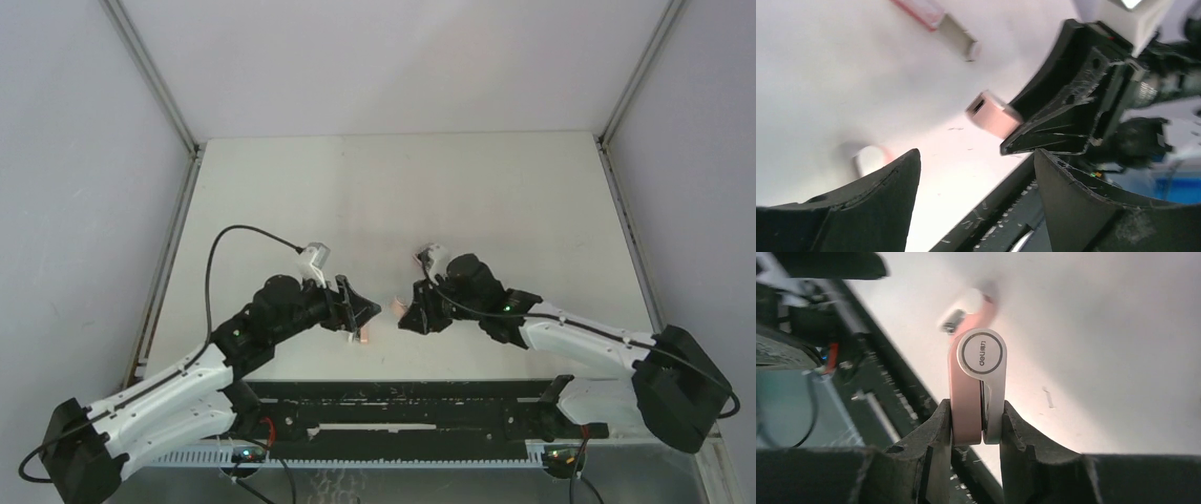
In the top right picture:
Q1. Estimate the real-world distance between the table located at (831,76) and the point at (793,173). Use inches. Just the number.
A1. 3.9

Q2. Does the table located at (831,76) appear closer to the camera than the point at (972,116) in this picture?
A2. no

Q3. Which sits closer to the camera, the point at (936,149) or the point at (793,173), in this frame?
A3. point at (793,173)

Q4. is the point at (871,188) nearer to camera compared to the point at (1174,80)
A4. yes

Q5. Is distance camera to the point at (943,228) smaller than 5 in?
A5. no

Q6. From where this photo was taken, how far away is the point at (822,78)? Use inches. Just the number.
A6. 9.3

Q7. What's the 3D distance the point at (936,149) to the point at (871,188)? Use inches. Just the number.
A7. 8.3

